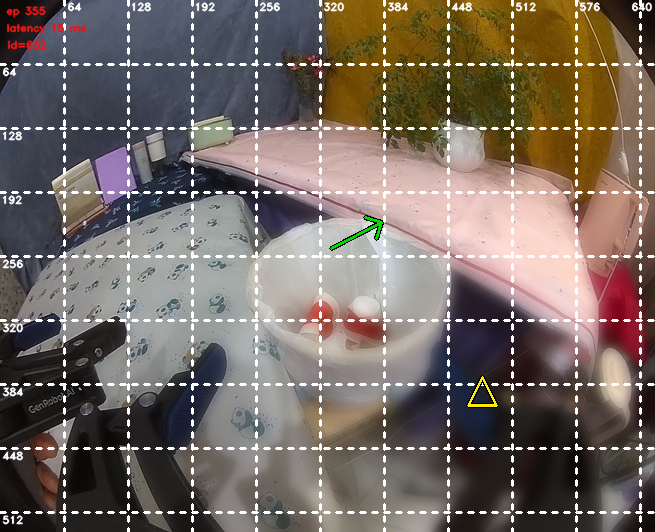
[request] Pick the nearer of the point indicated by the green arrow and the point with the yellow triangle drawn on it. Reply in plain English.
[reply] Of the point indicated by the green arrow and the point with the yellow triangle drawn on it, the shallower in depth is the point with the yellow triangle drawn on it.
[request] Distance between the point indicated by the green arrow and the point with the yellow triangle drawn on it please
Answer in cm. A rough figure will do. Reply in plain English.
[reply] Measured in 3D, the distance from the point indicated by the green arrow to the point with the yellow triangle drawn on it is 34 cm.
